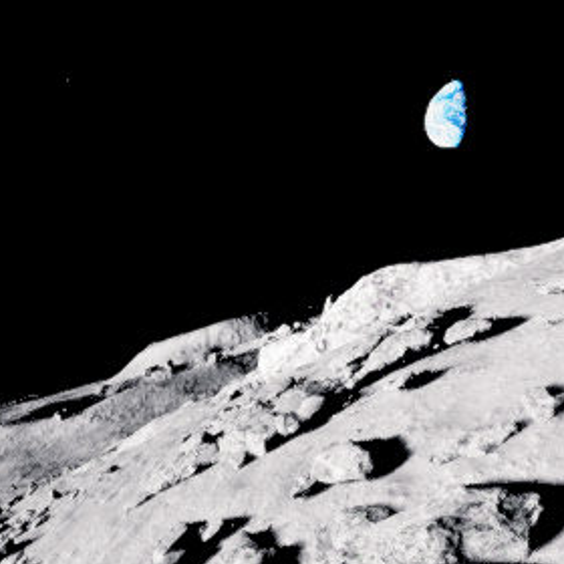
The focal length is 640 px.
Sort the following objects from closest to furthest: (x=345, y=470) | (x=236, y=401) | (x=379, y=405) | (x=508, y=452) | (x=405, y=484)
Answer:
(x=508, y=452) → (x=405, y=484) → (x=345, y=470) → (x=379, y=405) → (x=236, y=401)

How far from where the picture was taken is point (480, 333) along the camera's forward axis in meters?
11.1

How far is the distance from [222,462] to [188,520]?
236cm

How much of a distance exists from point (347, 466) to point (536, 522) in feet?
10.1

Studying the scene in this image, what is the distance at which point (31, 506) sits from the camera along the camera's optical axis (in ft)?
87.9

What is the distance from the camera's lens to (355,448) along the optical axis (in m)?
8.68

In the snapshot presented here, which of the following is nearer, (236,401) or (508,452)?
(508,452)

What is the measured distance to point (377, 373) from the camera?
43.4ft

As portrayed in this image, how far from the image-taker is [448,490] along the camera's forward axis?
6513 mm

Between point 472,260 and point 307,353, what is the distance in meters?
6.66

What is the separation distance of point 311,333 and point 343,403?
37.5ft

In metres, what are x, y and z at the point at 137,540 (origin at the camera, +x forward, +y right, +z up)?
(11.16, -2.69, -4.87)

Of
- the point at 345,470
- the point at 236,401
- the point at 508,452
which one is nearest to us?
the point at 508,452

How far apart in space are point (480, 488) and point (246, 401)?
12585 millimetres

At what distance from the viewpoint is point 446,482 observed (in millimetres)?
7337

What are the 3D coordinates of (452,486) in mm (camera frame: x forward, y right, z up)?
(6624, 1735, -2155)

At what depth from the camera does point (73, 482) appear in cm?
2676

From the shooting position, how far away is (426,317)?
14274 mm

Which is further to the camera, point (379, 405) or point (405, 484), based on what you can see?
point (379, 405)

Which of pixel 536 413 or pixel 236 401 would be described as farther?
pixel 236 401

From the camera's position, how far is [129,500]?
13749 mm

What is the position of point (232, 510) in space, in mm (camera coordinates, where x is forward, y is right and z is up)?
(10026, -810, -3779)

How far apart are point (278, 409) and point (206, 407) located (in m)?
17.0
